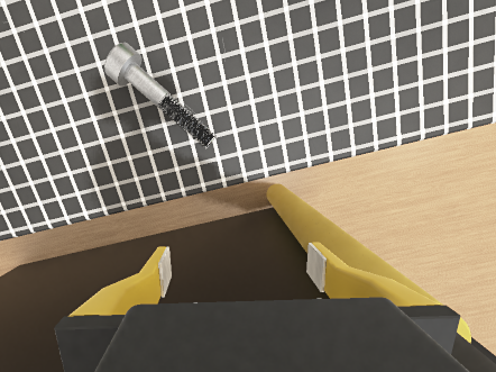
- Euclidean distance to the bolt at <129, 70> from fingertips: 18.1 cm.
